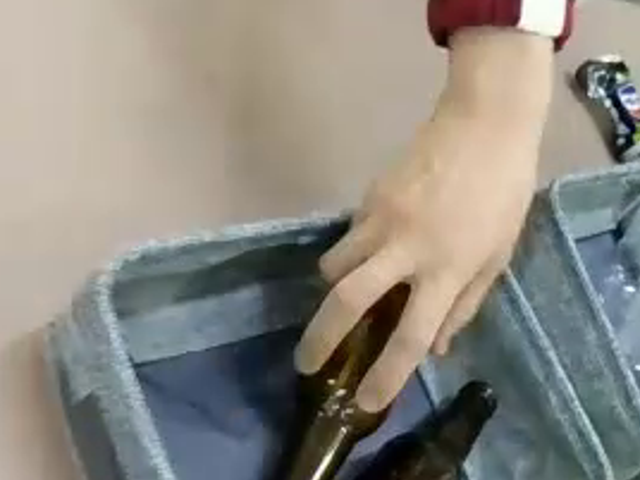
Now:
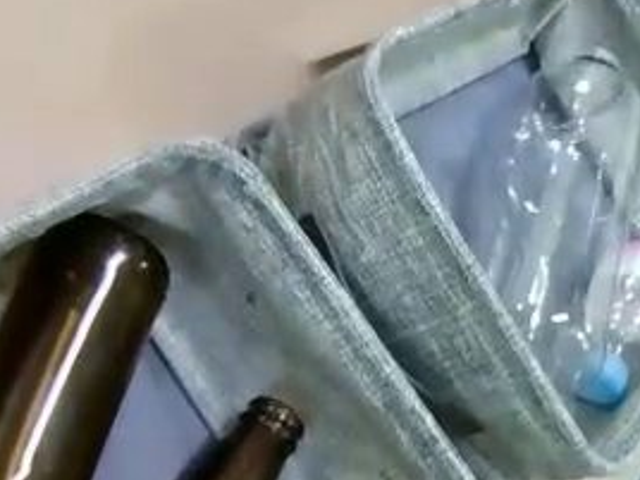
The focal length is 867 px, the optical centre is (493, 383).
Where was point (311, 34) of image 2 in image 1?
hidden
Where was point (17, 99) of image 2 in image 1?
[323, 172]
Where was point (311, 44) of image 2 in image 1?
hidden
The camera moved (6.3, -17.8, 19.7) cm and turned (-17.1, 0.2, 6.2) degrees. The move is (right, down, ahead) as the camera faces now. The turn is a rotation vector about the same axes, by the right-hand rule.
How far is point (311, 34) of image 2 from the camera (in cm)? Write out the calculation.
Same point in image 1: hidden, so can't triangulate
Estimated depth ≈ 44.8 cm
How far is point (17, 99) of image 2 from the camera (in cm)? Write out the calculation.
Same point in image 1: (323, 172)
Lens distortion: too large to triangulate
Estimated depth ≈ 32.9 cm
